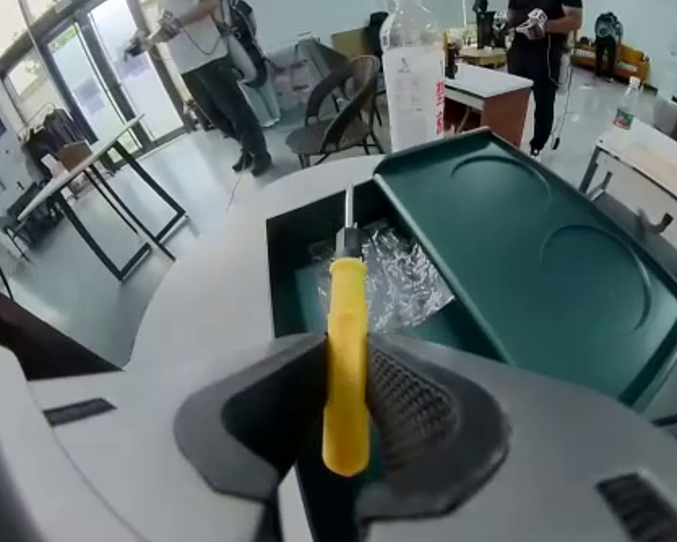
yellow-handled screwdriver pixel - [346, 359]
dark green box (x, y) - [551, 244]
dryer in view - N
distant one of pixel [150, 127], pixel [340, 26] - pixel [150, 127]
